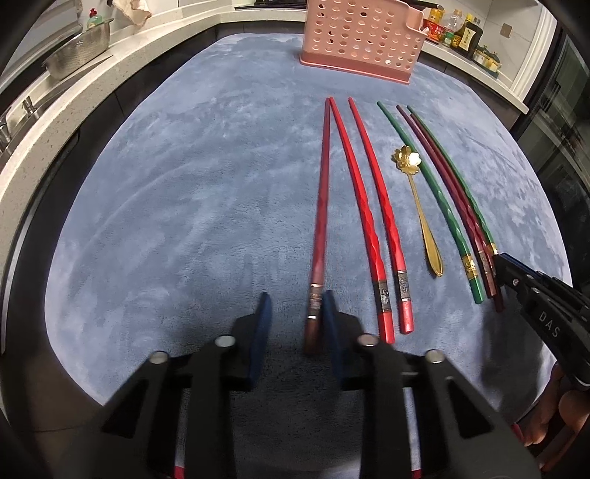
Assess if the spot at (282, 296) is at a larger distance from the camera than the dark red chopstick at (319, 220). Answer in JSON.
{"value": false}

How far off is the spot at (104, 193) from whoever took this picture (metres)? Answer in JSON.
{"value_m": 0.147}

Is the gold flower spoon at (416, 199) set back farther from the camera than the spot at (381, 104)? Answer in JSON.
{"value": false}

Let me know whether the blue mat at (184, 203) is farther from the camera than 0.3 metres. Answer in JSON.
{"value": false}

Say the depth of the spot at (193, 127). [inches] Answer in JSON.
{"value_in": 7.3}

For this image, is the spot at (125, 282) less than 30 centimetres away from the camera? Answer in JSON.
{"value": true}

